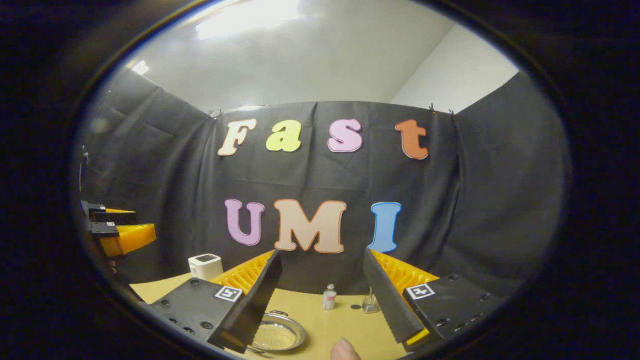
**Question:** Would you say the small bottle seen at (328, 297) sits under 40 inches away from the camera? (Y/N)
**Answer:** Y.

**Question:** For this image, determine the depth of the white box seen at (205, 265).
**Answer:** Approximately 24.1 inches.

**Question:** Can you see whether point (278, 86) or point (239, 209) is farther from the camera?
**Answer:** Point (278, 86).

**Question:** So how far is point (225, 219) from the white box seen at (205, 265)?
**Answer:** Approximately 14.6 inches.

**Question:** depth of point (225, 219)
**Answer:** Approximately 35.0 inches.

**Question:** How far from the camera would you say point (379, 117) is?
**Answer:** Approximately 38.6 inches.

